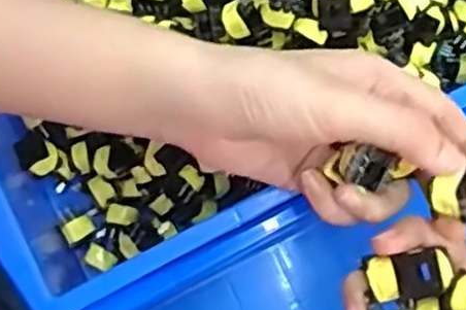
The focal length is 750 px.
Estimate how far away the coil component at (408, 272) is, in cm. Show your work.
Edges: (365, 283), (455, 270)
Real size ≈ 3.8 cm
Size in the image = √((455 - 365)² + (283 - 270)²) = 91 px
Distance = focal length × real size / size in the image = 750 × 3.8 / 91 = 31.3 cm
